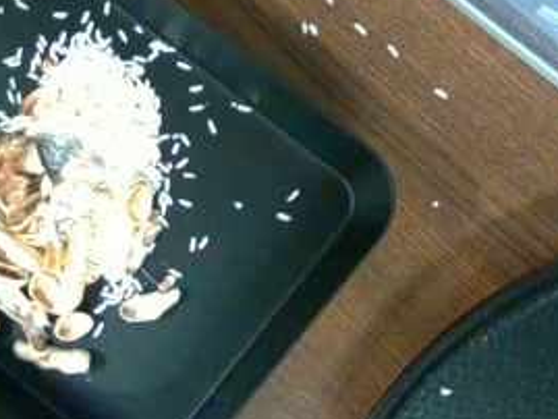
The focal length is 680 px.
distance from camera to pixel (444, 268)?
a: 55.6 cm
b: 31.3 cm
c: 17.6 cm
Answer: b
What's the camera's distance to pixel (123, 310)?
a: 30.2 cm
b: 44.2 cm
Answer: a
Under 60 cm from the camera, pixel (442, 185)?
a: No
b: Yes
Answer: b
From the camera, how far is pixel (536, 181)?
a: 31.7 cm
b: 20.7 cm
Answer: a
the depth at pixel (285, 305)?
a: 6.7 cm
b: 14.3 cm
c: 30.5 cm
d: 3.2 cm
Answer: c
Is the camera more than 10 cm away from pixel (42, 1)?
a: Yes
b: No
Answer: a
